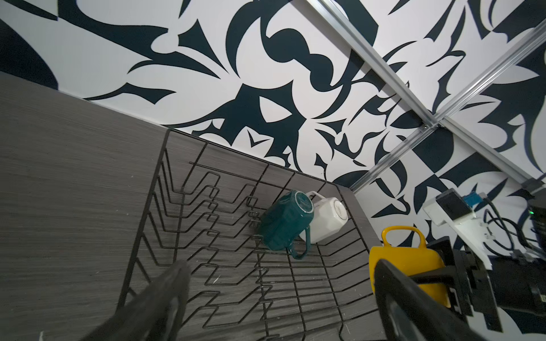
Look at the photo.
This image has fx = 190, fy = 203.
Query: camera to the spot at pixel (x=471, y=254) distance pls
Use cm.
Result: about 25.0 cm
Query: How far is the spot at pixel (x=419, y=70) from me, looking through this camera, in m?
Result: about 0.602 m
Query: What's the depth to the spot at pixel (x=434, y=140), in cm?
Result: about 76.2 cm
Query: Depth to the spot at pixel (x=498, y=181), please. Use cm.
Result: about 59.8 cm
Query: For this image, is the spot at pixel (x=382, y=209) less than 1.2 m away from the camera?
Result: yes
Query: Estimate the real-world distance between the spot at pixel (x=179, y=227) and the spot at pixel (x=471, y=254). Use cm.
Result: about 44.1 cm
